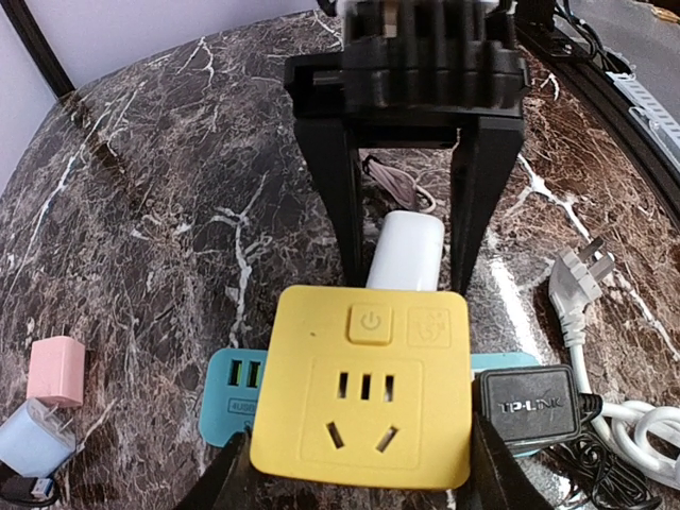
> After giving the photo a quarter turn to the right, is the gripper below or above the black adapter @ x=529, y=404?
above
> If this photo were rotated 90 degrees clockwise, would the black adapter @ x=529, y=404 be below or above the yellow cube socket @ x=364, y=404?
below
